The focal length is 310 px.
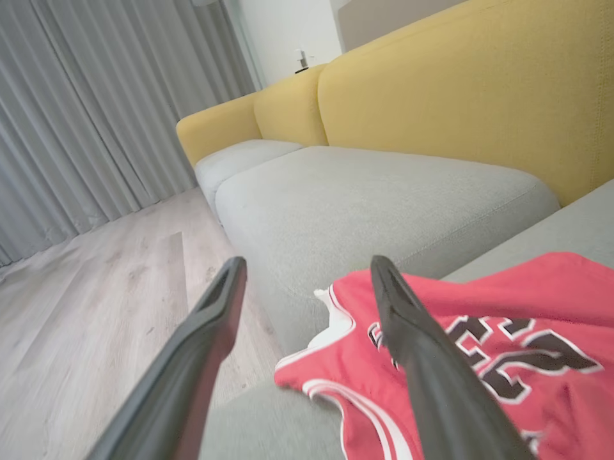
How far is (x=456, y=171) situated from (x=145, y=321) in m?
1.190

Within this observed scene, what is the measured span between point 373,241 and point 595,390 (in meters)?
0.364

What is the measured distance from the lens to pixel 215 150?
2.502 m

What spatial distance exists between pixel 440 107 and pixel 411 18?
24.37 inches

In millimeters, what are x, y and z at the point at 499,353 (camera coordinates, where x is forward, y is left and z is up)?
(231, -147, -95)

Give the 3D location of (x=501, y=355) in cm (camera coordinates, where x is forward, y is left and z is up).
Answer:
(22.7, -14.7, -9.5)

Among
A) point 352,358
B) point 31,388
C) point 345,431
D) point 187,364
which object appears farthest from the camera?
point 31,388

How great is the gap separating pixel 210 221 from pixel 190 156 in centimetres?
72.2

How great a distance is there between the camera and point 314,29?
181.5cm

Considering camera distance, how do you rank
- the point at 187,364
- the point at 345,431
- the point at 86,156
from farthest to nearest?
the point at 86,156 > the point at 345,431 > the point at 187,364

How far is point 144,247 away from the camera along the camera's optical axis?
202.0 centimetres

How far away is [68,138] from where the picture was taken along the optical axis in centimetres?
277.4

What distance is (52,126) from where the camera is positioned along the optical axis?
2702mm

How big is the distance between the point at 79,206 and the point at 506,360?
358.1cm

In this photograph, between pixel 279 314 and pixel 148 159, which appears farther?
pixel 148 159

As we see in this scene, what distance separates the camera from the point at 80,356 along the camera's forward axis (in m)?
1.115

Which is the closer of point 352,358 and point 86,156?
point 352,358

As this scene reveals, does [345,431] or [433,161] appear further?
[433,161]

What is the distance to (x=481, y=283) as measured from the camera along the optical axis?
0.313 m

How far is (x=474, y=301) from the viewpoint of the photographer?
27.3 cm

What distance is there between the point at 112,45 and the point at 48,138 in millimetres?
998

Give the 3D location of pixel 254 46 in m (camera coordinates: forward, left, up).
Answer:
(2.826, 0.467, 1.630)

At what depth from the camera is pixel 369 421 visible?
0.216 metres
